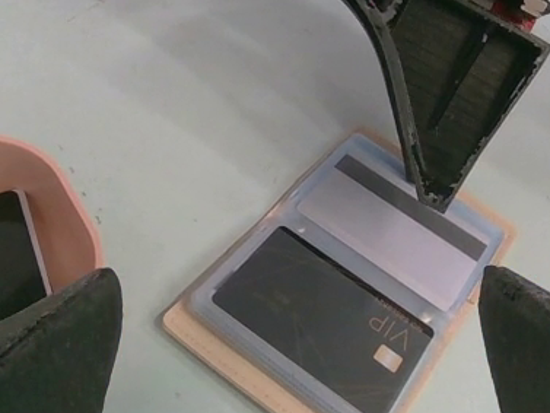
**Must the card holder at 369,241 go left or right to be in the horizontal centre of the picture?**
Left.

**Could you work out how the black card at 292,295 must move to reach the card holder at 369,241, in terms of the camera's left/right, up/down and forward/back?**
Right by 3.6 cm, up by 2.2 cm, forward by 2.8 cm.

